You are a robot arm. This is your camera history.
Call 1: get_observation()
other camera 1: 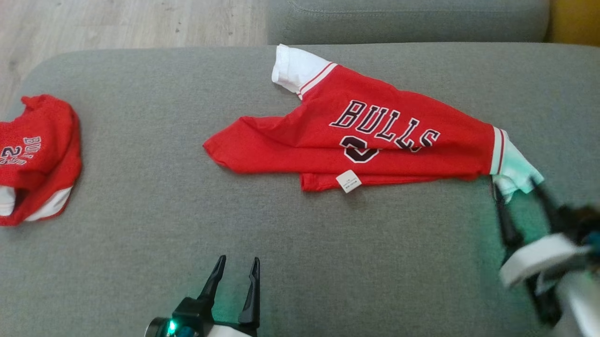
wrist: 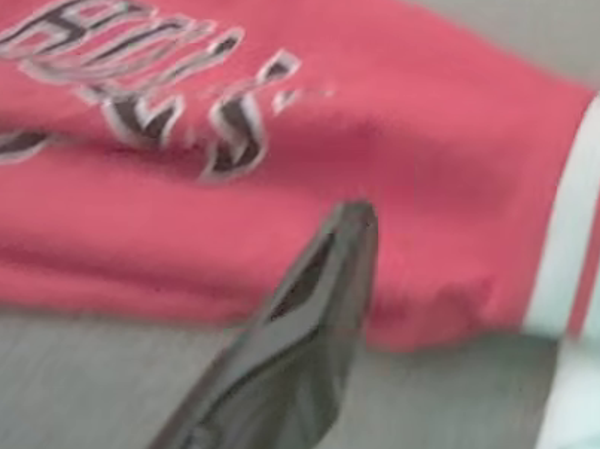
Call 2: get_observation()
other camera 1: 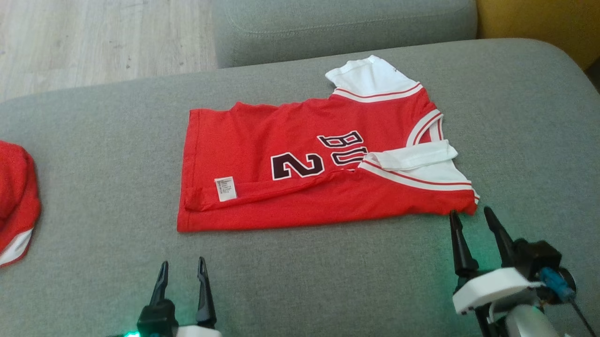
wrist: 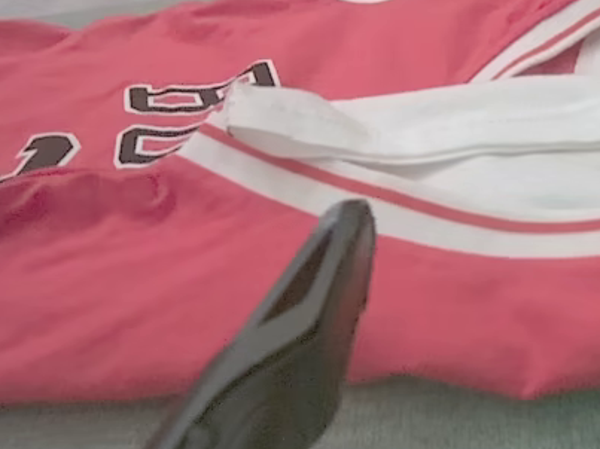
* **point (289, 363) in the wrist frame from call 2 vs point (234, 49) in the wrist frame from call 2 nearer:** Point (289, 363) in the wrist frame from call 2
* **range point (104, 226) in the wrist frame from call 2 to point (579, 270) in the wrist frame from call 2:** 14.6 centimetres
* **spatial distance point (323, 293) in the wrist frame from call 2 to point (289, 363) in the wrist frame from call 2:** 1.0 centimetres
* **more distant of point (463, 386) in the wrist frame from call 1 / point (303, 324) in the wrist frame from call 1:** Point (463, 386) in the wrist frame from call 1
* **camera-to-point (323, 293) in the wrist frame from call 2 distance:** 9.1 centimetres
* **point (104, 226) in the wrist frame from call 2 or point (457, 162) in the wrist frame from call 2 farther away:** Point (104, 226) in the wrist frame from call 2
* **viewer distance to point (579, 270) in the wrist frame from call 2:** 16.9 centimetres
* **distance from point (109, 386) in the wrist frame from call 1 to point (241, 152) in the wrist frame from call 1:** 6.7 centimetres
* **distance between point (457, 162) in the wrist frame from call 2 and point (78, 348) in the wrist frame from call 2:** 10.8 centimetres
